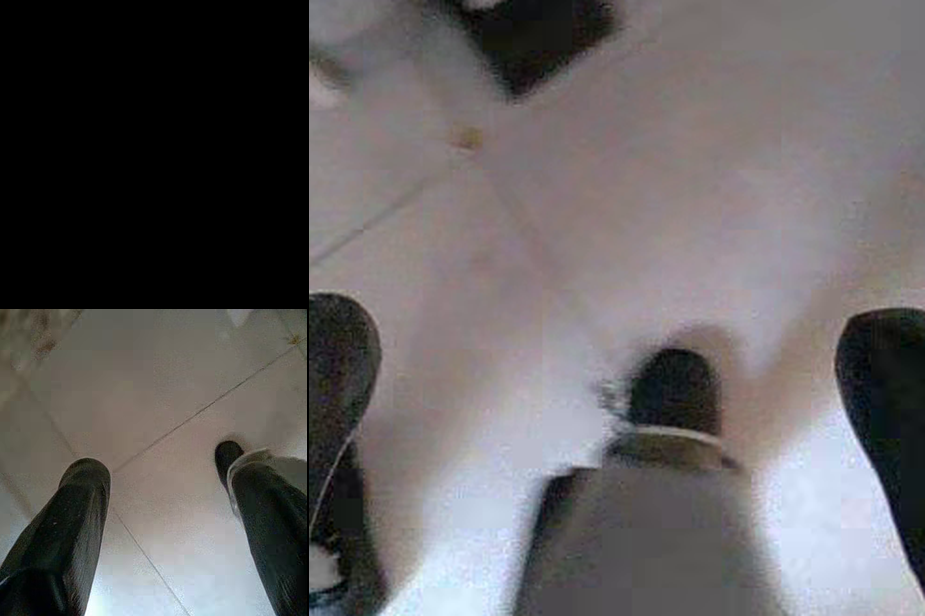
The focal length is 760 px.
- Straight-line distance, the point at <485, 129> to the point at <706, 282> (cm)? Roughly is fine. Answer in JSON.
- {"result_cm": 22}
- i need the depth for the point at <485, 129>
(Unit: cm) Roughly is fine. Answer in JSON.
- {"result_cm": 62}
- Can you tell how far the point at <728, 251> is from the camera (cm)? Roughly is fine. Answer in JSON.
- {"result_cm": 62}
- Quick sanity check: the point at <706, 282> more than 29 cm out from the camera? Answer in JSON.
- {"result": true}
- Estimate how far from the lens the point at <745, 284> is. (Unit: cm) Roughly is fine. Answer in JSON.
- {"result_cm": 62}
- depth of the point at <767, 323>
(Unit: cm) Roughly is fine. Answer in JSON.
- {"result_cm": 62}
- Find the real distance, not the image one, between the point at <745, 284> and the point at <620, 279>. (Unit: cm) Roughly is fine. Answer in JSON.
- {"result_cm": 10}
